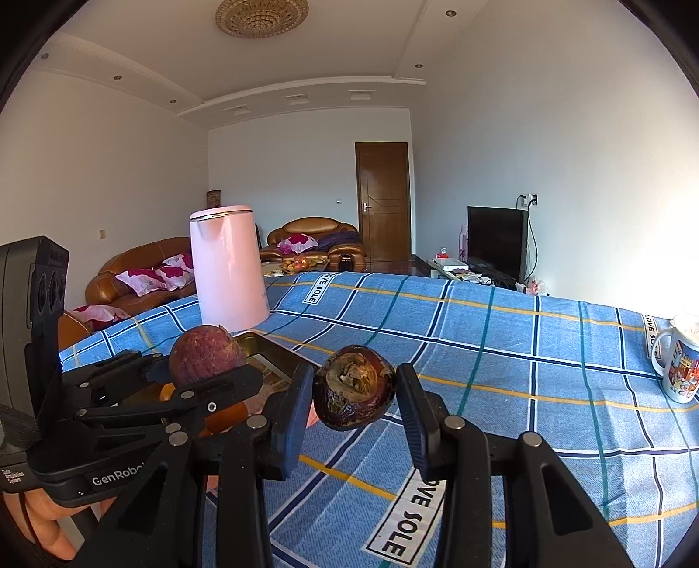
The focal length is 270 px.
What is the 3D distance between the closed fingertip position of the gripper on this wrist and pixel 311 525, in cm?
11.7

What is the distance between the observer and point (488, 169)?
1805mm

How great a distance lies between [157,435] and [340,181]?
445.3cm

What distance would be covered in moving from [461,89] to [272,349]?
2.87 m

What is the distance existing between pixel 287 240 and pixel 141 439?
12.043 feet

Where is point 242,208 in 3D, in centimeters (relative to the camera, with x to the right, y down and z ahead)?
(-18.7, -15.8, 41.1)

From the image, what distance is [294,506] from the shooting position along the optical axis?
0.15m

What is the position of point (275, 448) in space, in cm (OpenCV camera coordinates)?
(-2.3, 4.4, 6.9)

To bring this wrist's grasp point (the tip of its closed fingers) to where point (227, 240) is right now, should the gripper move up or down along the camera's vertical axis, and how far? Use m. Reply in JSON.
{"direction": "up", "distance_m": 0.135}

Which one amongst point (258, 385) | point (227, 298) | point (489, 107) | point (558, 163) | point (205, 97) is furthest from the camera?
point (205, 97)

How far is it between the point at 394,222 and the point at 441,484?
4490mm

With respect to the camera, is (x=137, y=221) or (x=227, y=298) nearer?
(x=227, y=298)

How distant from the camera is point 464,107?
1922 mm

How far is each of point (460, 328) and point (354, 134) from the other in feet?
14.50

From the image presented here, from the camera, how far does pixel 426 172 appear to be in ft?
11.21

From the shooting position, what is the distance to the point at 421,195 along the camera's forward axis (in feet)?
12.49

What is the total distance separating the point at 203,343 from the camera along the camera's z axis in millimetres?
131

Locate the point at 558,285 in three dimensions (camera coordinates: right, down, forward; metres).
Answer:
(1.167, -0.085, 1.195)

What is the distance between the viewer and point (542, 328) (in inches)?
12.35

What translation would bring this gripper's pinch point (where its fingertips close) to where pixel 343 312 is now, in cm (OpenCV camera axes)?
(-1.7, -1.7, 32.8)

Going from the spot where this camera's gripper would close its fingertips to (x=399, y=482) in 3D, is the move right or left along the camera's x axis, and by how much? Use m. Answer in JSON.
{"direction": "right", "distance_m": 0.034}

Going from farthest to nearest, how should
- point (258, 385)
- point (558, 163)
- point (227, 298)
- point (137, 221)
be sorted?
point (137, 221)
point (558, 163)
point (227, 298)
point (258, 385)

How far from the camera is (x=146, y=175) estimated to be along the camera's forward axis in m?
2.36

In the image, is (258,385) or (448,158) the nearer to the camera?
(258,385)

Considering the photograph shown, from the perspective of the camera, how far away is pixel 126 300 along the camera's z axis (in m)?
1.59

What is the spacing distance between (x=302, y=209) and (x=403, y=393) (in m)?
4.40

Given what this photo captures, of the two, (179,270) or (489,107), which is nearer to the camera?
(489,107)
